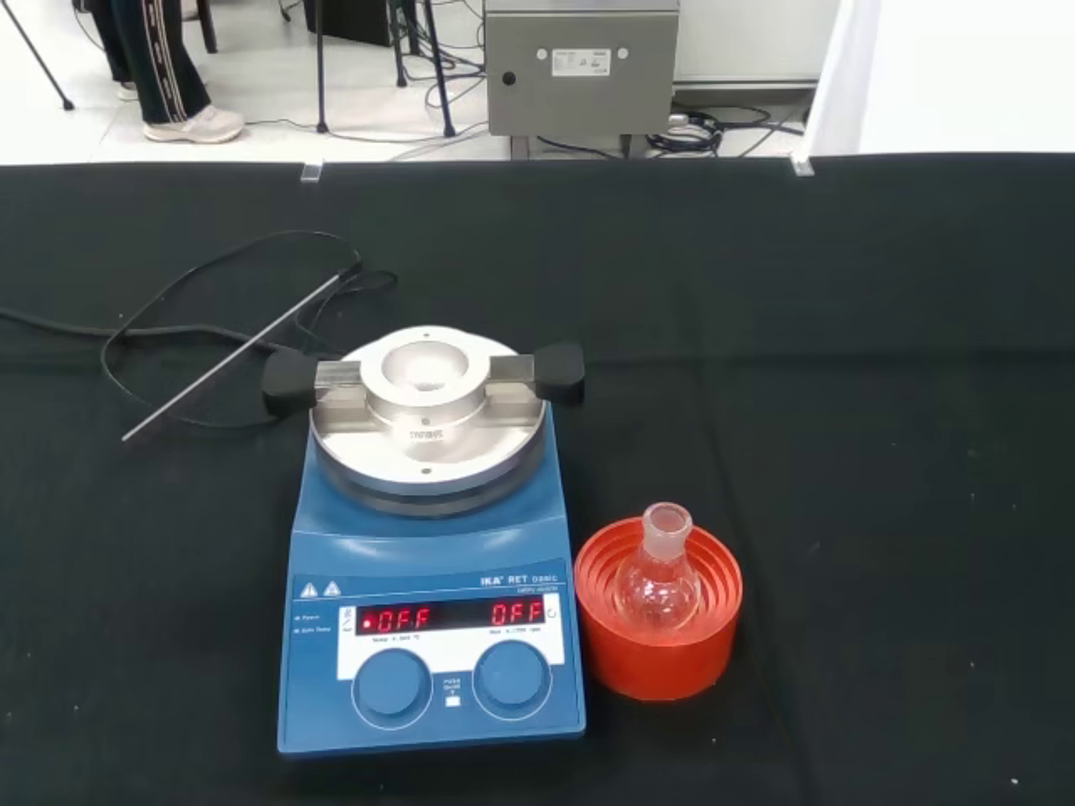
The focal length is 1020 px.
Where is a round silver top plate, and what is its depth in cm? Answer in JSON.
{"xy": [434, 429], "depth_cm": 59.0}
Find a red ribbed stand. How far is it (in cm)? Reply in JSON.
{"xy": [677, 664], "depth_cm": 55.3}
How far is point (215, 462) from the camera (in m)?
0.708
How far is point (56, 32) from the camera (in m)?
3.250
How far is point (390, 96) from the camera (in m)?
2.939
